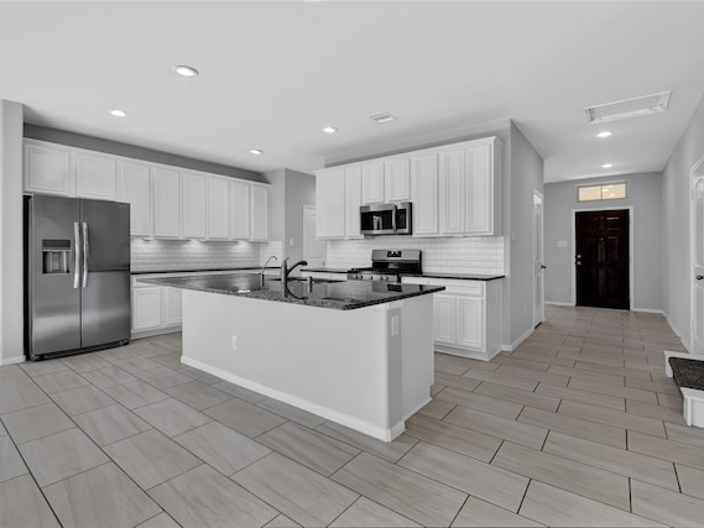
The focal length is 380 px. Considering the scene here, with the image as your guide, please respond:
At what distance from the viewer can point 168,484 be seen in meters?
1.93

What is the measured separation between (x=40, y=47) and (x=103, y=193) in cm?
238

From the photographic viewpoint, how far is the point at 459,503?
1.80m

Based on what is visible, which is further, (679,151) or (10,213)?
(679,151)

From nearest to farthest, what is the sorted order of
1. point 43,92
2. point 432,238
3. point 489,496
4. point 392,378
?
point 489,496 < point 392,378 < point 43,92 < point 432,238

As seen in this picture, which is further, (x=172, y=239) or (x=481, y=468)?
(x=172, y=239)

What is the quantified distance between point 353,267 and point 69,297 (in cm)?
370

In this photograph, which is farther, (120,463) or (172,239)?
(172,239)

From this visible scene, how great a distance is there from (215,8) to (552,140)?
182 inches

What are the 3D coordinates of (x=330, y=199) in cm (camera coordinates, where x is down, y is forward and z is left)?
(-99, 585, 33)

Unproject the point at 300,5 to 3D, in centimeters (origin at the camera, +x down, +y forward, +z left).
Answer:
(-162, 238, 33)

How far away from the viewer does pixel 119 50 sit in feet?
9.41

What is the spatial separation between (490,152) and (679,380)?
107 inches

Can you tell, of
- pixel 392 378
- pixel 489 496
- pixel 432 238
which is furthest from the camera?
pixel 432 238

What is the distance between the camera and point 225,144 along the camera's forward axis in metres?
5.44

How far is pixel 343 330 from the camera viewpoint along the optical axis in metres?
2.59

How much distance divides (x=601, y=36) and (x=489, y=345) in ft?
9.56

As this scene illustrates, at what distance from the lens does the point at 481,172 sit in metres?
4.41

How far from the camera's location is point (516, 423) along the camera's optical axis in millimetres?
2638

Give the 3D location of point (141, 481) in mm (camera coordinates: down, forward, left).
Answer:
(1125, 1944, 1087)

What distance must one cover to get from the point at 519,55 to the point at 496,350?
3.00 meters

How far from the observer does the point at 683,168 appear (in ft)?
16.5

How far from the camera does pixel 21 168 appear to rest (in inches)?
158
